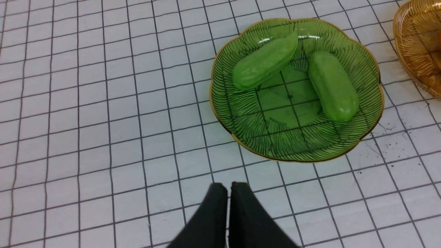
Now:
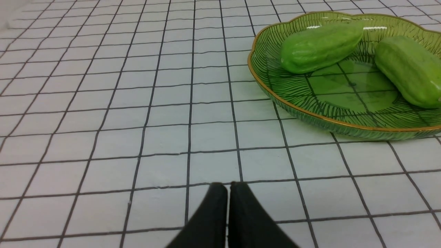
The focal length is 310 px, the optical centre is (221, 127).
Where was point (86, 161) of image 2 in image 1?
[111, 196]
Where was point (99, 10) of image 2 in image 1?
[59, 12]
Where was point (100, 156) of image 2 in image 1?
[118, 190]
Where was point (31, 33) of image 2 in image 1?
[8, 55]
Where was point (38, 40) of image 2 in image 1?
[19, 65]
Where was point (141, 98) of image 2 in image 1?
[132, 129]
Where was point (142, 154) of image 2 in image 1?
[147, 185]
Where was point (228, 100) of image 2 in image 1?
[199, 124]
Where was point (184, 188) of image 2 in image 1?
[181, 210]
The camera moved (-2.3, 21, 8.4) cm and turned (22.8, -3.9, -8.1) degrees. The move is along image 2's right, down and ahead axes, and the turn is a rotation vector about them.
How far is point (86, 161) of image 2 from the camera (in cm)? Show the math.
In image 1: (111, 196)
Lens distortion: small
Corrected for the turn = (111, 196) rotated by (-22.8, 3.9, 8.1) degrees = (98, 323)
Parallax in y = 323 − 161 = 162 px
Pixels from centre = 323 − 127 = 196 px
Depth = (focal length × move down − pixels from centre × move ahead) ÷ parallax = (310 × 21 − 196 × 8.4) ÷ 162 = (6510 − 1646.4) ÷ 162 = 4863.6 ÷ 162 = 30.0 cm
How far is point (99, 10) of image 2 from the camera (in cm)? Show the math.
In image 1: (59, 12)
Lens distortion: small
Corrected for the turn = (59, 12) rotated by (-22.8, 3.9, 8.1) degrees = (103, 124)
Parallax in y = 124 − 10 = 114 px
Pixels from centre = 124 − 127 = -3 px
Depth = (focal length × move down − pixels from centre × move ahead) ÷ parallax = (310 × 21 − (-3) × 8.4) ÷ 114 = (6510 − (-25.2)) ÷ 114 = 6535.2 ÷ 114 = 57.3 cm
